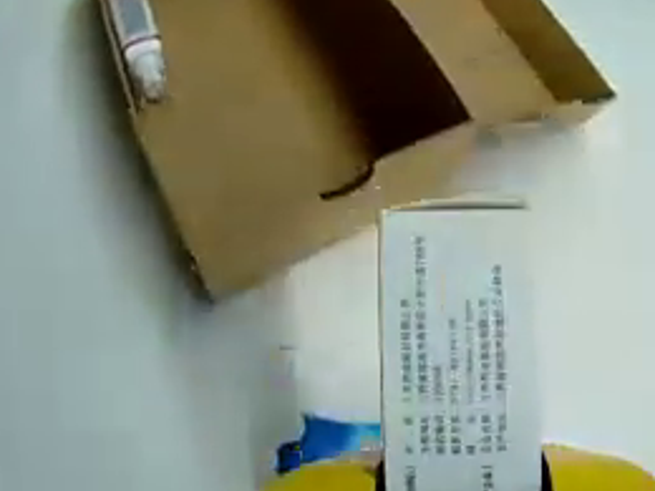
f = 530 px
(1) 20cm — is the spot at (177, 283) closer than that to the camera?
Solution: Nope
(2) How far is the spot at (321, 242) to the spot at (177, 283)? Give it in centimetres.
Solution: 8.8cm
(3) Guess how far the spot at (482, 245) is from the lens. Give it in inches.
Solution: 3.5in
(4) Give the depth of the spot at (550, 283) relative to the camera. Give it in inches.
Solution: 12.7in
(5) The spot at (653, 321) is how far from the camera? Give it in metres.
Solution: 0.318m
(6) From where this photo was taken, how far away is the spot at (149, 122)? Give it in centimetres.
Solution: 33.3cm
